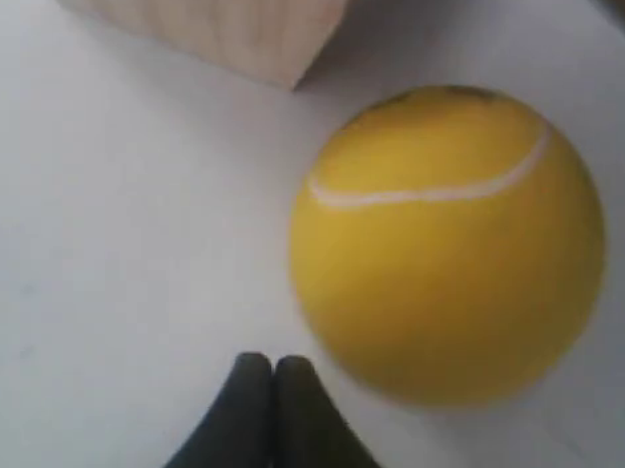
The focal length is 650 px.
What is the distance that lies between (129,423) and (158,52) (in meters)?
0.08

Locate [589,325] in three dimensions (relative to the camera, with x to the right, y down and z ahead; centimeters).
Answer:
(6.6, 2.2, 16.2)

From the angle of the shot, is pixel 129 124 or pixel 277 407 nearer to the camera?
pixel 277 407

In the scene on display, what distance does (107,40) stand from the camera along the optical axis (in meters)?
0.14

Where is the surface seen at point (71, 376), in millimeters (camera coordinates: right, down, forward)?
(-53, 31, 141)

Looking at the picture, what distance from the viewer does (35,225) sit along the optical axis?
141mm

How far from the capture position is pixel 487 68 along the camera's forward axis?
16.1 centimetres

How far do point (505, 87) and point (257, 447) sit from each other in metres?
0.11

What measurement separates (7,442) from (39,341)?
0.02 meters

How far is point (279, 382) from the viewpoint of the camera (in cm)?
10.4

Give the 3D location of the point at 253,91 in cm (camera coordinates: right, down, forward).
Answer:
(-1.4, -3.3, 15.0)

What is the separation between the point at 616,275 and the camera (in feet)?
0.54

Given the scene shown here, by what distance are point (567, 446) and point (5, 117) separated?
149 millimetres

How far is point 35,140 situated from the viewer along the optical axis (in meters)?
0.14

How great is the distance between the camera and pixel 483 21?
0.16 meters

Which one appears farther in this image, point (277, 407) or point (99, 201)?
point (99, 201)

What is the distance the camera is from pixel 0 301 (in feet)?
0.46

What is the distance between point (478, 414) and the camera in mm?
157

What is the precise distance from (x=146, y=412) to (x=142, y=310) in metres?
0.02

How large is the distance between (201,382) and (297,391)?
0.169 feet

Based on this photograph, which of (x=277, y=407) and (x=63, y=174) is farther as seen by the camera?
(x=63, y=174)
